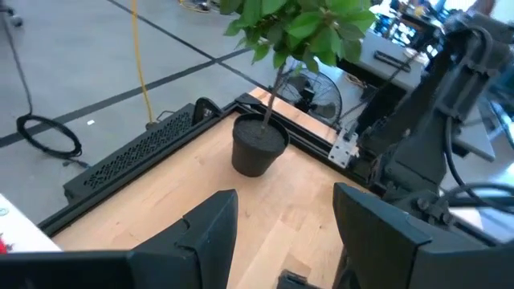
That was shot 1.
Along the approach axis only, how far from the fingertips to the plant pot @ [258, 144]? 37.8 cm.
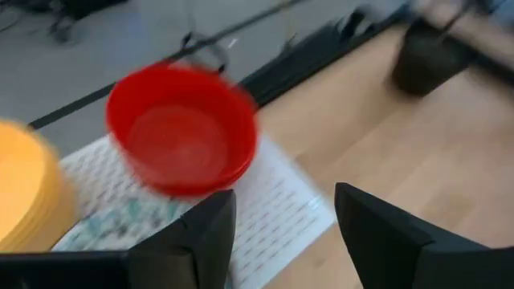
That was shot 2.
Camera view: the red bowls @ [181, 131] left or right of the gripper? Left.
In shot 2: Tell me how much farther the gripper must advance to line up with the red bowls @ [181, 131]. 13.8 cm.
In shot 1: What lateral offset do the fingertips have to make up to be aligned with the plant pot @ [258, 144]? 1.2 cm to the left.
